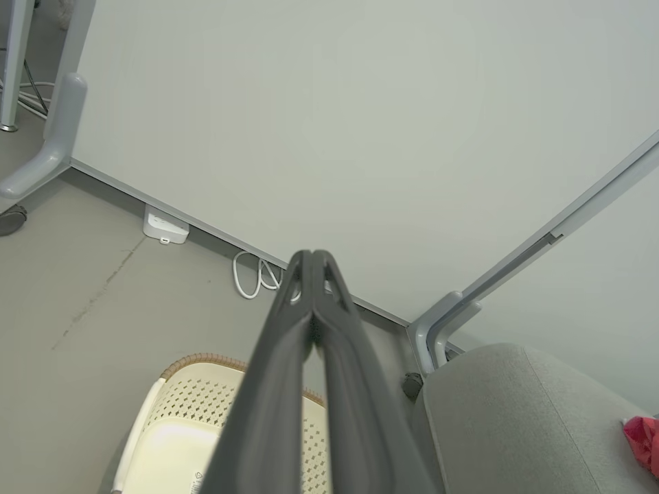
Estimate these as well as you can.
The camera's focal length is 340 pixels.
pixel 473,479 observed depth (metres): 0.534
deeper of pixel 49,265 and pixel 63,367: pixel 49,265
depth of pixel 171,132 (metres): 0.609
